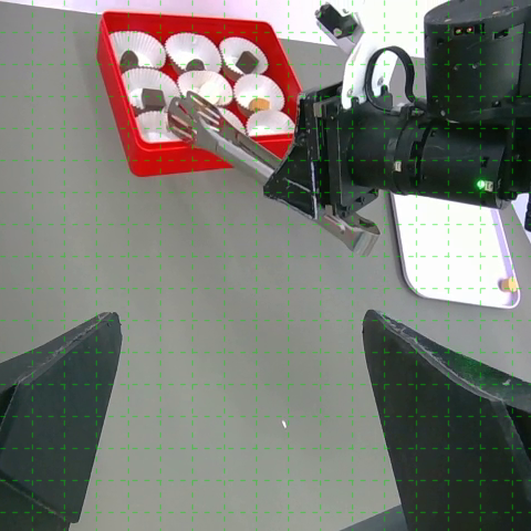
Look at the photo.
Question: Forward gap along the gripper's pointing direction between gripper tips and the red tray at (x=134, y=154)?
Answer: 33.6 cm

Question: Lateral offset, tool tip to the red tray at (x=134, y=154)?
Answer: Left 12.4 cm

